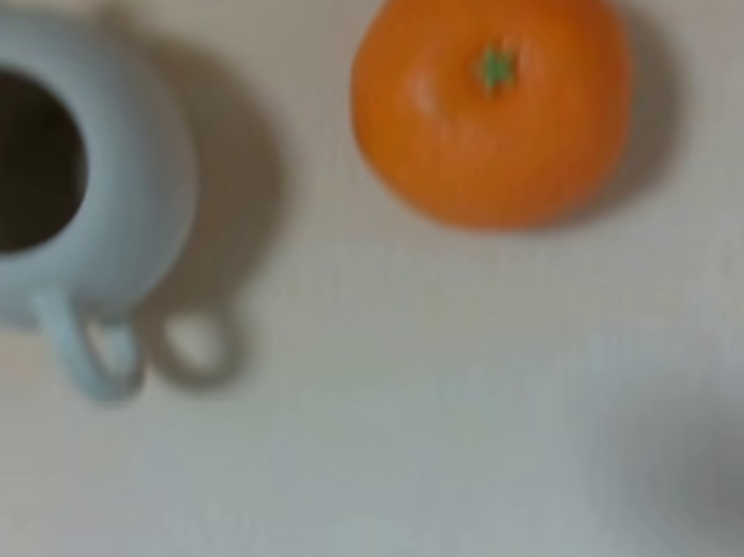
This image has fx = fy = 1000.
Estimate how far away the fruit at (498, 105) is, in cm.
25.6
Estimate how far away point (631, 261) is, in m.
0.304
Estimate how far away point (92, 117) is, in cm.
23.9
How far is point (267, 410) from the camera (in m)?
0.310
